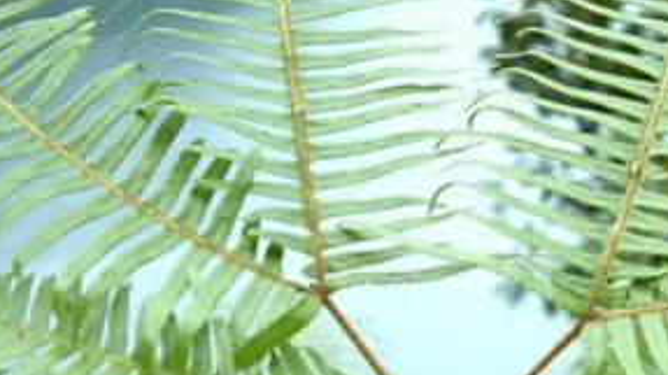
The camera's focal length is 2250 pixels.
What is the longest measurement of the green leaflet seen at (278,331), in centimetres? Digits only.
2.7
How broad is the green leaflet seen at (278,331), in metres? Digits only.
0.006
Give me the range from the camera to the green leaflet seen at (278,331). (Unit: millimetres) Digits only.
558
